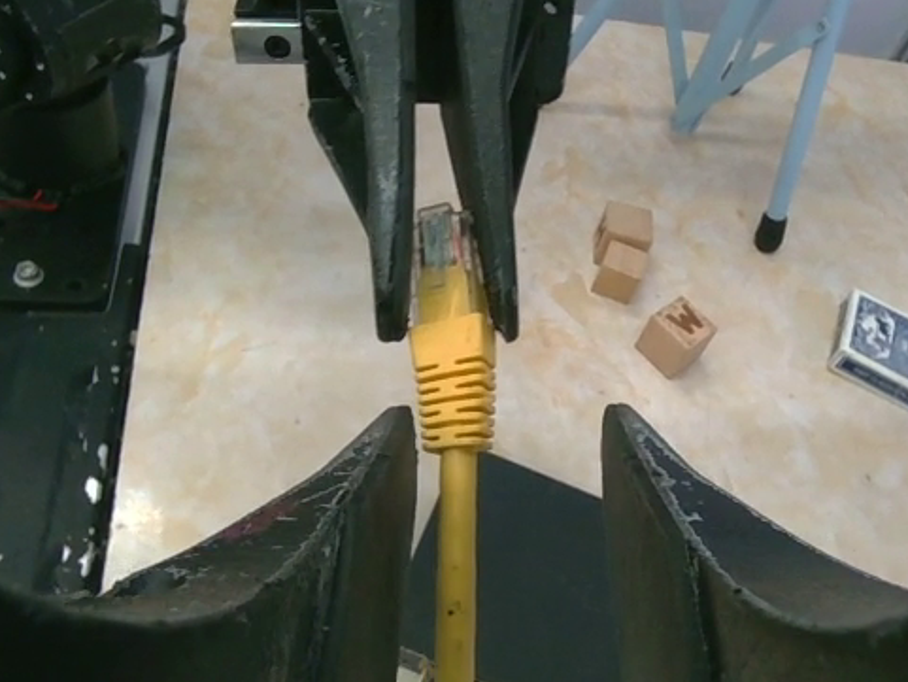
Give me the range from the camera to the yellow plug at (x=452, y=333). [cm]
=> 13.6
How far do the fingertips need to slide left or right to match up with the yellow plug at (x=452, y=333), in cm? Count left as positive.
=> +0.9
